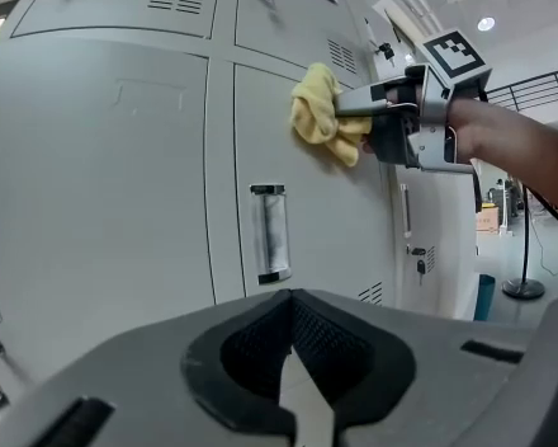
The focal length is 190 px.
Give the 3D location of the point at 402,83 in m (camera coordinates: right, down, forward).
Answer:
(0.133, -0.147, 0.149)

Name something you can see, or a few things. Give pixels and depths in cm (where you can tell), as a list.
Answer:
- doors (298, 382)
- cloth (324, 116): 19.8 cm

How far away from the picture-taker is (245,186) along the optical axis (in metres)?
0.191

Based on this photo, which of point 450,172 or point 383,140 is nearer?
point 450,172

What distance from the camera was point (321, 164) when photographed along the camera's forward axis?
0.240 meters

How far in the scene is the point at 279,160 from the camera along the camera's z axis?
21.0 cm

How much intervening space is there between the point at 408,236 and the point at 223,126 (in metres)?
0.396

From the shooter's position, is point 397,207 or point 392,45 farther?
point 392,45

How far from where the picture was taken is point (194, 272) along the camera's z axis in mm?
168

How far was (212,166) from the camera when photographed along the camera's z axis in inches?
6.82

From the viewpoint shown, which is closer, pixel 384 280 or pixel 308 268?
pixel 308 268

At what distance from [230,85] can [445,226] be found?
2.211 ft

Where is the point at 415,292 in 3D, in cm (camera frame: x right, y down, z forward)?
(31.9, 17.3, 39.1)

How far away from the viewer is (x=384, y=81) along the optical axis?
0.517 ft

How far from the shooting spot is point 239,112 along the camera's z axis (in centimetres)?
18.3

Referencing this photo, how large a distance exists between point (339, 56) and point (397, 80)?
0.191 meters

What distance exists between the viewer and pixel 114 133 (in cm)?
12.4

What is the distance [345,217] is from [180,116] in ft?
0.780
